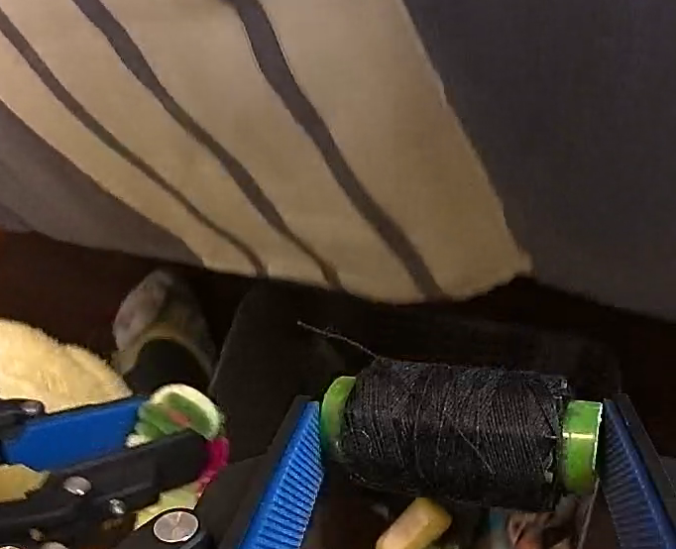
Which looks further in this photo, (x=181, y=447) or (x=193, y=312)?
(x=193, y=312)

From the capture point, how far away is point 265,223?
25.9cm

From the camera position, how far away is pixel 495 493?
4.04 inches

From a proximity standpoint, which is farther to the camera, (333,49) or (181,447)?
(181,447)

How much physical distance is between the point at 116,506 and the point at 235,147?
12.2cm

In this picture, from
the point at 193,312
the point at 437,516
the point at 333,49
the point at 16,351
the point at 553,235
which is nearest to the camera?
the point at 333,49

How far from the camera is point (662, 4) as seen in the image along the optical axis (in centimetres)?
8.8

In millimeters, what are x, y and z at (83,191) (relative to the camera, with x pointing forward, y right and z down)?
(306, -138, -43)

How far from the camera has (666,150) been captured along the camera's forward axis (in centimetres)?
12.7

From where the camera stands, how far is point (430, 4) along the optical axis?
117 millimetres

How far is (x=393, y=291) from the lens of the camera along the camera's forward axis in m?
0.27

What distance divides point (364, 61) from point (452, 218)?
3.02 inches

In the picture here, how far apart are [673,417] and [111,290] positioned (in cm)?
58.8

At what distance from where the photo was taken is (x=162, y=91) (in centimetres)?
18.8

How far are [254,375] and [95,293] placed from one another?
0.45m

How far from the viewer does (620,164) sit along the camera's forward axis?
14.1 centimetres

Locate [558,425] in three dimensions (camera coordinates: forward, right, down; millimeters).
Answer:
(98, 37, 26)

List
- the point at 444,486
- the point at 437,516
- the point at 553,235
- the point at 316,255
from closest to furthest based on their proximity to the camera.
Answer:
the point at 444,486, the point at 553,235, the point at 316,255, the point at 437,516

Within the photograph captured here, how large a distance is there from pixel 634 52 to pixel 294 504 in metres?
0.10

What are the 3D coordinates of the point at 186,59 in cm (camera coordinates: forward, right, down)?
(16.8, -4.6, -6.1)

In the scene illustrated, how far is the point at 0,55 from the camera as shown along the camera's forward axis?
0.653 feet

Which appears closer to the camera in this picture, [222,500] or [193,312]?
[222,500]

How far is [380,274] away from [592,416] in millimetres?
163
